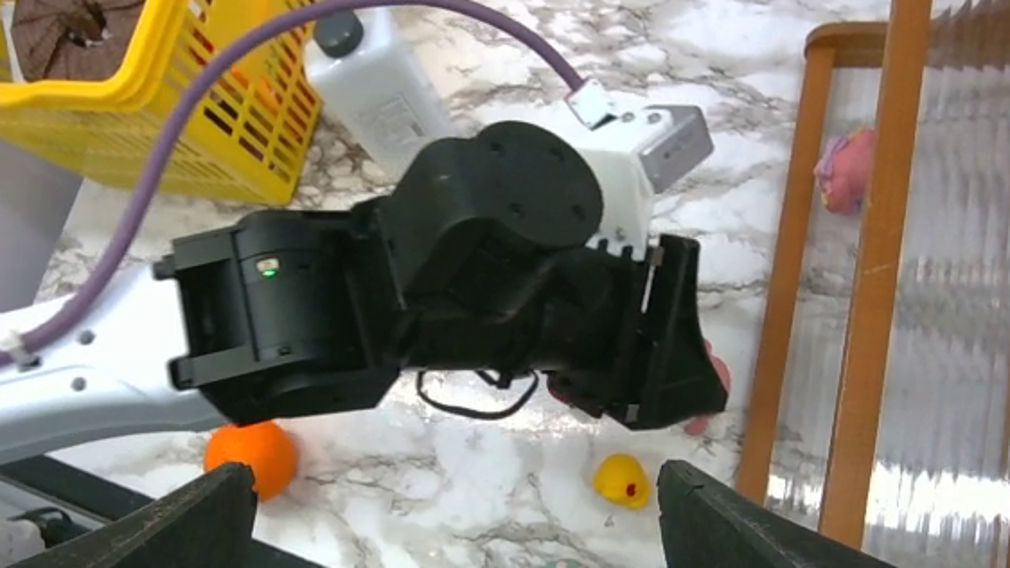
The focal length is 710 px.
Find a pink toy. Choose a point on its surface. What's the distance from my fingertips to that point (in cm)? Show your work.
Where the fingertips would meet: pixel (452, 478), depth ≈ 14.9 cm
Pink toy: pixel (845, 166), depth ≈ 47.9 cm
Ahead = object depth - fingertip depth = 47.9 - 14.9 = 33.0 cm
Right of the fingertips ≈ 25.6 cm
Down from the fingertips ≈ -16.9 cm
Straight-line distance = sqrt(ahead^2 + right^2 + down^2) = sqrt(33.0^2 + 25.6^2 + (-16.9)^2) = 45.1 cm
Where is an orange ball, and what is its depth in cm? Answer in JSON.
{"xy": [263, 444], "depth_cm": 58.6}
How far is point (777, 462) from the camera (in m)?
0.516
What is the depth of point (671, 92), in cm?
61.3
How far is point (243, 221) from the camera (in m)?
0.287
